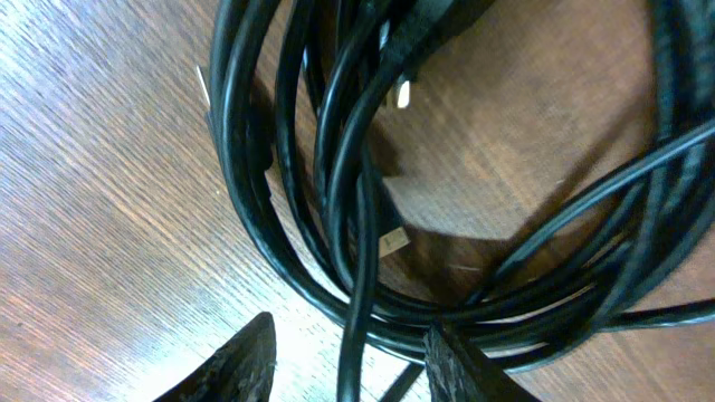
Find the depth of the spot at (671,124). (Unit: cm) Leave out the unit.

10.5

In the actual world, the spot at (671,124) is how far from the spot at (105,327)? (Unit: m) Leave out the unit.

0.211

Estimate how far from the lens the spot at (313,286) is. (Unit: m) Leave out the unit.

0.115

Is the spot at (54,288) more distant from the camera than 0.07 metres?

yep

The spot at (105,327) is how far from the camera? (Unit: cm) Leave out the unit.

14.6

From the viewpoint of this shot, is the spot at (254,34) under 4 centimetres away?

nope

